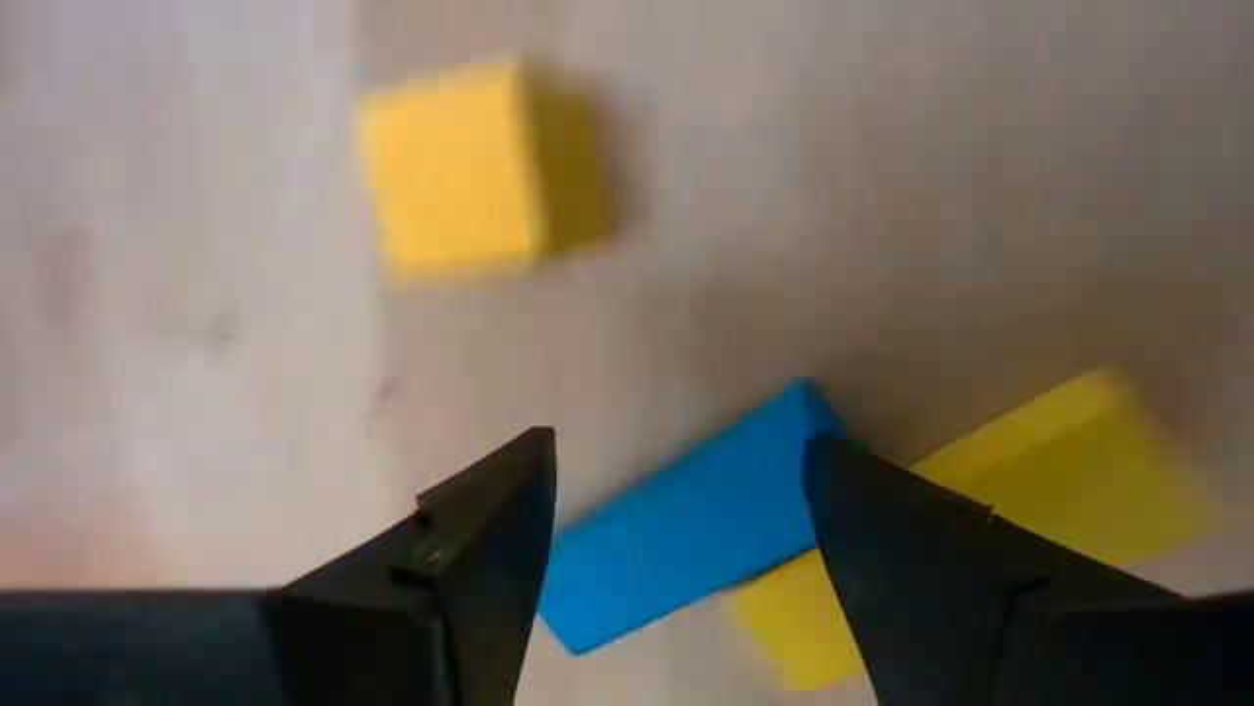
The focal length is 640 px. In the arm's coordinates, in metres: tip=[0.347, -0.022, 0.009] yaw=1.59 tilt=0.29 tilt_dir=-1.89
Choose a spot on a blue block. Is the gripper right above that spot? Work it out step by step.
Blue block: at (684, 528)
Where the gripper would land: (697, 457)
Gap right in the image ~ -0.002 m
Gap up in the image ~ -0.014 m
Image right, in the arm's axes = (cos(yaw), sin(yaw)) = (cos(1.59), sin(1.59)) = (-0.019, 1.000)
Image up, in the arm's axes = (-sin(yaw), cos(yaw)) = (-1.000, -0.019)
Move = gap right * image right + gap up * image up = -0.002 * (-0.019, 1.000) + (-0.014) * (-1.000, -0.019) = (0.014, -0.002) m
Goal = tip + move = (0.347, -0.022) + (0.014, -0.002) = (0.361, -0.024) m
Length of the move = sqrt(0.014**2 + (-0.002)**2) = 0.014 m
Lined up (within 0.02 m)? 0.014 < 0.02, so yes
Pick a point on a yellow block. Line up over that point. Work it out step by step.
Yellow block: at (1019, 489)
Where the gripper would land: (697, 457)
Gap right in the image ~ 0.050 m
Gap up in the image ~ 0.002 m
Image right, in the arm's axes = (cos(yaw), sin(yaw)) = (cos(1.59), sin(1.59)) = (-0.019, 1.000)
Image up, in the arm's axes = (-sin(yaw), cos(yaw)) = (-1.000, -0.019)
Move = gap right * image right + gap up * image up = 0.050 * (-0.019, 1.000) + 0.002 * (-1.000, -0.019) = (-0.003, 0.050) m
Goal = tip + move = (0.347, -0.022) + (-0.003, 0.050) = (0.344, 0.028) m
Length of the move = sqrt((-0.003)**2 + 0.050**2) = 0.050 m
Lined up before the move (within 0.02 m)? 0.050 >= 0.02, so no
